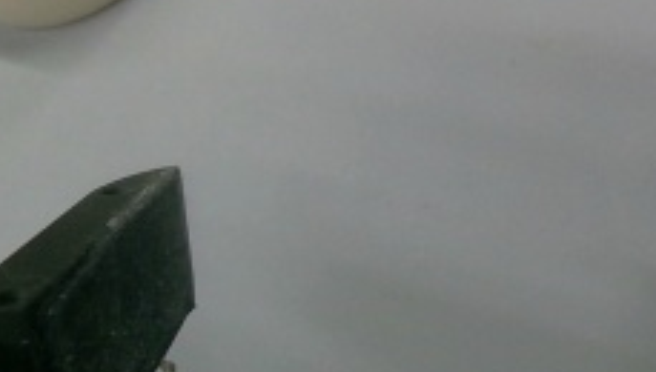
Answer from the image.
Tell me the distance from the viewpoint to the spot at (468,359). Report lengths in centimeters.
10.7 centimeters.
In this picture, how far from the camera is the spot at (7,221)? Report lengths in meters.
That's 0.151 meters.
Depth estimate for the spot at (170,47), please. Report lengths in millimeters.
166 millimeters from the camera.
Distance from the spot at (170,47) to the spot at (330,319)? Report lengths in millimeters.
Approximately 88 millimeters.
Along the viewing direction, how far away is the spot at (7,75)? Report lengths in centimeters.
Roughly 17.7 centimeters from the viewpoint.
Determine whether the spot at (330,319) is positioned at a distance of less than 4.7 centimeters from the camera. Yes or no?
No.
